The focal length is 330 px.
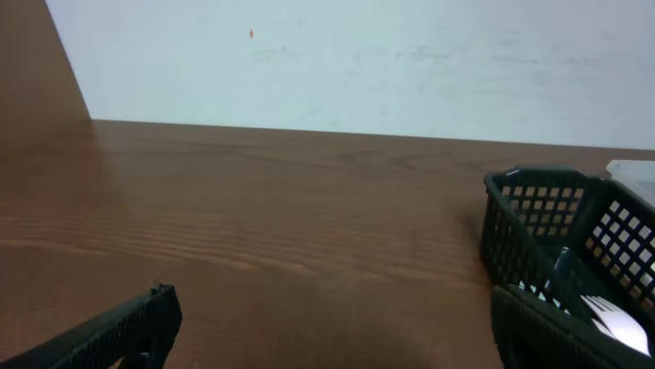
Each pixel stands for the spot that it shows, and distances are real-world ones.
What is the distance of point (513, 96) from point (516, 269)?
388 mm

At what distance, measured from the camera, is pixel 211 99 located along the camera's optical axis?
0.607 meters

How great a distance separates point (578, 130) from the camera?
57.8 cm

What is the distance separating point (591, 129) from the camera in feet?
1.889

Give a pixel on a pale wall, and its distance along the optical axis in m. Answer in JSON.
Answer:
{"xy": [358, 62], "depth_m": 0.546}

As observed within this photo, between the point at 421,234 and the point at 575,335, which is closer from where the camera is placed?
the point at 575,335

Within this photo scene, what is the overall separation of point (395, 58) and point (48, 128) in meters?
0.603

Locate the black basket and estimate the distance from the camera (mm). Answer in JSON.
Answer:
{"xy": [542, 219], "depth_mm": 351}

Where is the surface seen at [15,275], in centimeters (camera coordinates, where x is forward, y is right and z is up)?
(31.5, -30.0, -8.6)

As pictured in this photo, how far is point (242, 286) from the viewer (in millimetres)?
309

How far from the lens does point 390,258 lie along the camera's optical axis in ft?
1.121

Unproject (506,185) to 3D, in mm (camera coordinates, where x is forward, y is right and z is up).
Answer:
(327, 174, 0)

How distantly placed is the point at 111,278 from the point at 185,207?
11.9 cm

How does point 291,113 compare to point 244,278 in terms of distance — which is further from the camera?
point 291,113

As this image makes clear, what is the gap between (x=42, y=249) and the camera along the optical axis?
1.127ft

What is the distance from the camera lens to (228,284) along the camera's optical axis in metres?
0.310

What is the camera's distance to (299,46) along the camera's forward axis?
0.541 meters

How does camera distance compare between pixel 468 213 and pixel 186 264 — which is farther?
pixel 468 213

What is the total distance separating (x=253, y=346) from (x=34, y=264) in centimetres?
24.7
